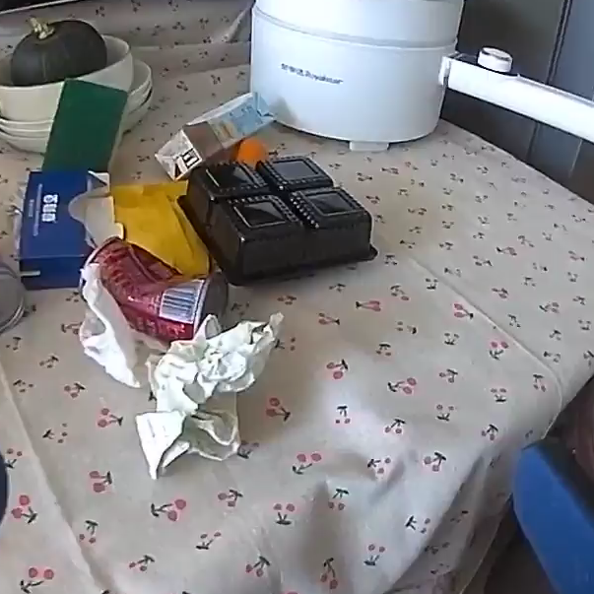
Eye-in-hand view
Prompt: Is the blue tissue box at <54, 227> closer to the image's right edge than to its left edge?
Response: no

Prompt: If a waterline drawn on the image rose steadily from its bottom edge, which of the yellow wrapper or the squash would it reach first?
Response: the yellow wrapper

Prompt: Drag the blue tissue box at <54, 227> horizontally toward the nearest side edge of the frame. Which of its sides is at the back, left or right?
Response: right

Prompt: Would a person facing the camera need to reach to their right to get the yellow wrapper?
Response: yes

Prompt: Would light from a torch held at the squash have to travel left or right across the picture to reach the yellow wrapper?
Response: right

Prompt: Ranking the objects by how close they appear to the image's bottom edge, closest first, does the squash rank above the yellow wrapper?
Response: no

